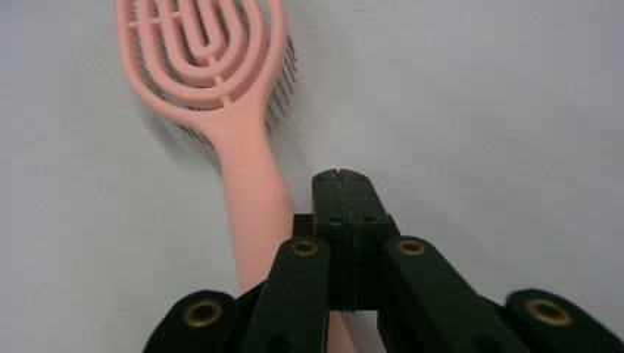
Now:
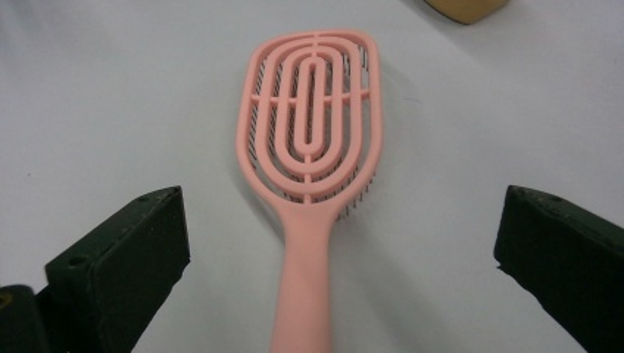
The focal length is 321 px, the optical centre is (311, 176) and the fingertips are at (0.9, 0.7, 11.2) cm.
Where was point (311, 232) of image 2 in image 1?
[242, 129]
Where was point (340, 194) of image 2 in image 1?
[258, 80]
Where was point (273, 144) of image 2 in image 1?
[170, 64]
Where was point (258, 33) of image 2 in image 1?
out of view
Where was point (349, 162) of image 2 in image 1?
[255, 45]
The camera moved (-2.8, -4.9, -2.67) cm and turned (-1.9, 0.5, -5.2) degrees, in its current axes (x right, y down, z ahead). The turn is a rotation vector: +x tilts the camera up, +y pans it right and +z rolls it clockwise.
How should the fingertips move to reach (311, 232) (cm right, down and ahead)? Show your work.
In image 1: (242, 129)
Lens distortion: small
With the camera's turn undone = (242, 129) rotated by (1.9, -0.5, 5.2) degrees = (244, 112)
Shift in y = 112 - 232 = -120 px
Pixels from centre = 112 - 176 = -64 px
Depth = (focal length * move down - pixels from centre * move ahead) / shift = (321 * (-4.9) - (-64) * (-2.67)) / (-120) = (-1572.9 - 170.88) / (-120) = -1743.78 / (-120) = 14.5 cm
Right of the camera = (x - centre x) * depth / focal length = (311 - 311) * 14.5 / 321 = 0.0 cm
Down from the camera = (y - centre y) * depth / focal length = (232 - 176) * 14.5 / 321 = 2.5 cm
Offset = (right, down, depth) - fingertips = (0.0, 2.5, 14.5) - (0.9, 0.7, 11.2) = (-0.9, 1.8, 3.3) cm
Between the fingers? no
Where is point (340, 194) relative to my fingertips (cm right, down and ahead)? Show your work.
In image 1: (258, 80)
Lens distortion: small
With the camera's turn undone = (258, 80) rotated by (1.9, -0.5, 5.2) degrees = (264, 64)
Shift in y = 64 - 194 = -130 px
Pixels from centre = 64 - 176 = -112 px
Depth = (focal length * move down - pixels from centre * move ahead) / shift = (321 * (-4.9) - (-112) * (-2.67)) / (-130) = (-1572.9 - 299.04) / (-130) = -1871.94 / (-130) = 14.4 cm
Right of the camera = (x - centre x) * depth / focal length = (340 - 311) * 14.4 / 321 = 1.3 cm
Down from the camera = (y - centre y) * depth / focal length = (194 - 176) * 14.4 / 321 = 0.8 cm
Offset = (right, down, depth) - fingertips = (1.3, 0.8, 14.4) - (0.9, 0.7, 11.2) = (0.4, 0.1, 3.2) cm
Between the fingers? no
